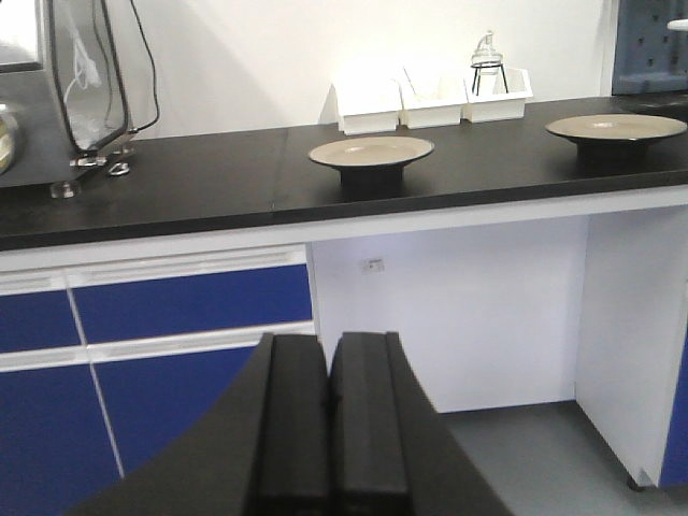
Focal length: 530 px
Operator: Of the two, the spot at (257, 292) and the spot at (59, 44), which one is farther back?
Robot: spot at (59, 44)
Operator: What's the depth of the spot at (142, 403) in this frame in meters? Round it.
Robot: 0.96
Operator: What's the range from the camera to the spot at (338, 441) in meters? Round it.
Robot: 0.08
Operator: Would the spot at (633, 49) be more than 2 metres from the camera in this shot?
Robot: no
